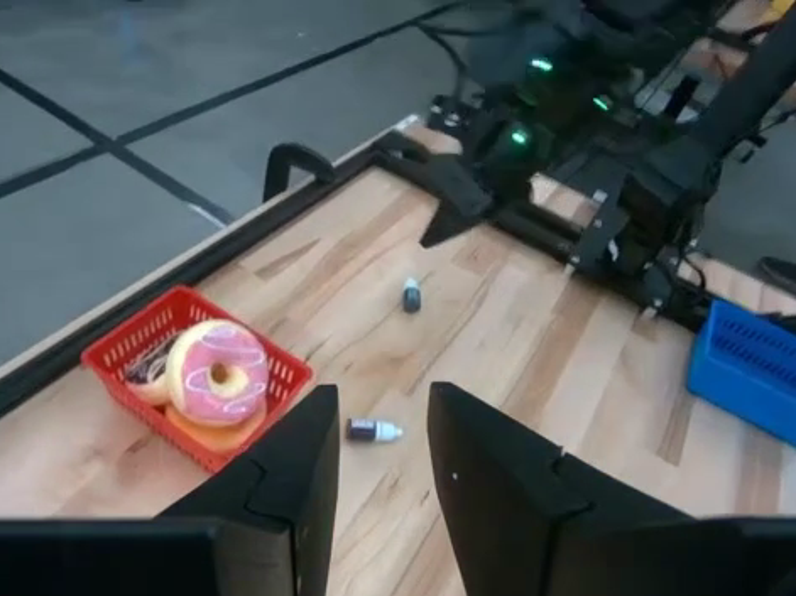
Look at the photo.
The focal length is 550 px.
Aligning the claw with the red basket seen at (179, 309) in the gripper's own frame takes 6.1 inches to the left and 4.5 inches down.
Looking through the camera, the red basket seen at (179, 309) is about 19.5 inches away.
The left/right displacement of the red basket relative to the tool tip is 6.1 inches to the left.
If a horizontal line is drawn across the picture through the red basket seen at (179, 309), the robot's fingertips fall below it.
